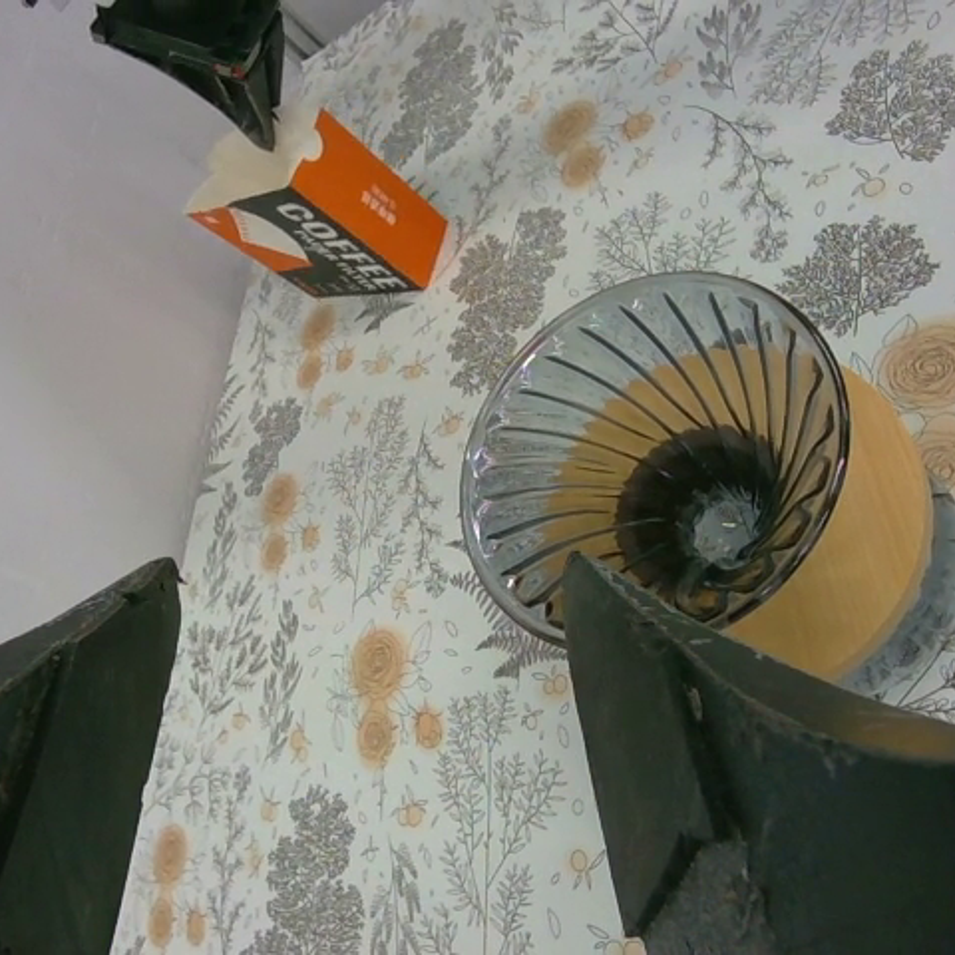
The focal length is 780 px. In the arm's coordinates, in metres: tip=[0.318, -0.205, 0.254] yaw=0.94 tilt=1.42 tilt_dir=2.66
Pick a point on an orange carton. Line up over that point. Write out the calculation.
Orange carton: pixel (317, 207)
Where the gripper would land: (815, 732)
Offset right in the picture ≈ -0.174 m
Offset up in the picture ≈ 0.328 m
Picture right, in the arm's axes = (cos(yaw), sin(yaw)) = (cos(0.94), sin(0.94)) = (0.590, 0.808)
Picture up, in the arm's axes = (-sin(yaw), cos(yaw)) = (-0.808, 0.590)
Move = offset right × picture right + offset up × picture up = -0.174 × (0.590, 0.808) + 0.328 × (-0.808, 0.590) = (-0.368, 0.053) m
Target = tip + move = (0.318, -0.205) + (-0.368, 0.053) = (-0.050, -0.152) m
Length of the move = √((-0.368)² + 0.053²) = 0.372 m
Already lined up (within 0.02 m)? 0.372 ≥ 0.02, so no
